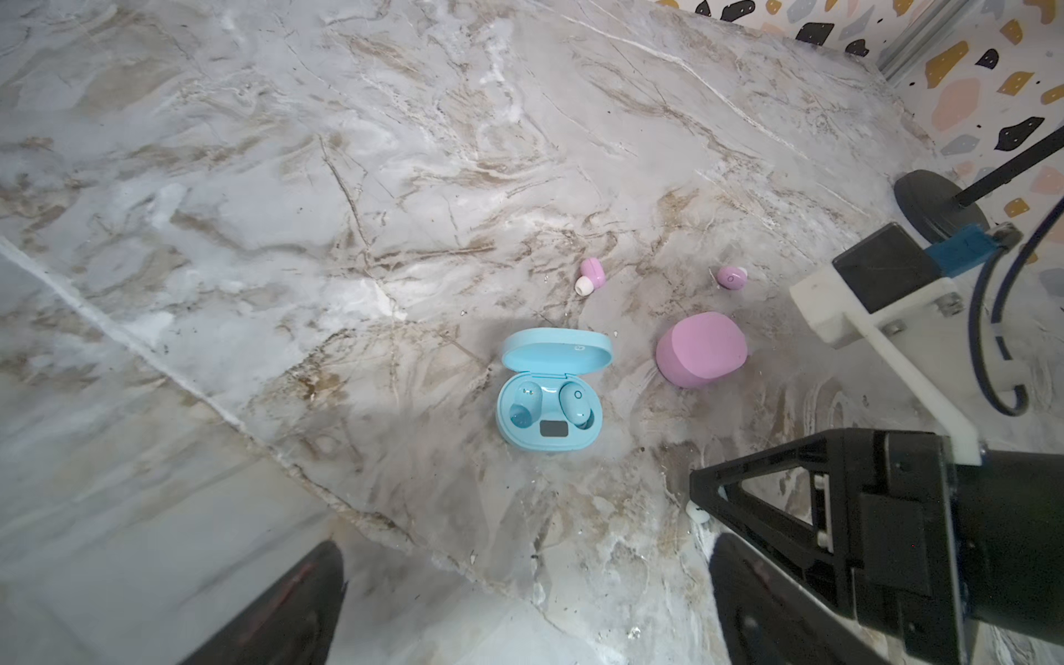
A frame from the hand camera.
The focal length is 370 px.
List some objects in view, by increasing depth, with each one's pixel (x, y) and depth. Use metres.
- light blue earbud: [576, 407]; 0.199 m
- light blue earbud case: [546, 406]; 0.201 m
- pink earbud: [592, 268]; 0.254 m
- pink earbud: [730, 277]; 0.290 m

